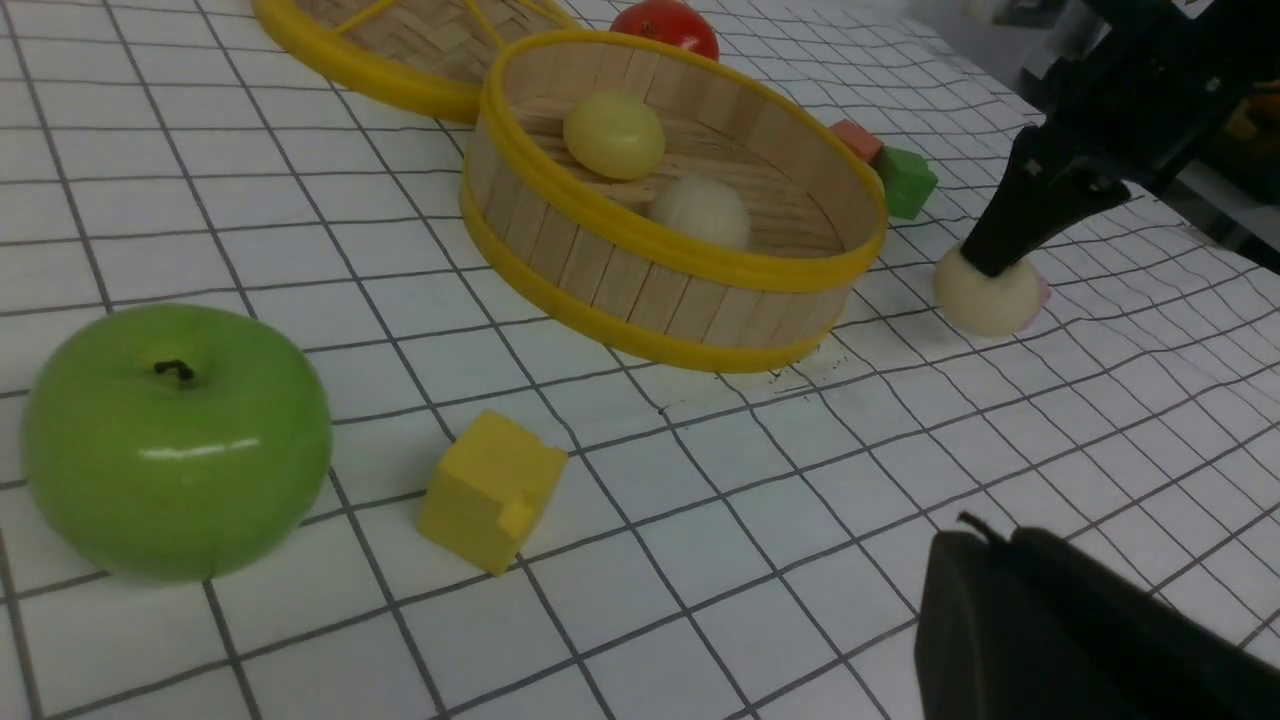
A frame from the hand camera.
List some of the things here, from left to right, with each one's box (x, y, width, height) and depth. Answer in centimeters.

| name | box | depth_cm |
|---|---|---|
| green apple | [21, 304, 311, 276] | 23.0 |
| round wooden basket | [253, 0, 325, 123] | 51.8 |
| yellow block | [418, 410, 150, 165] | 29.2 |
| round wooden basket | [461, 31, 426, 341] | 40.0 |
| red block | [830, 119, 53, 45] | 62.0 |
| green block | [874, 146, 63, 73] | 60.3 |

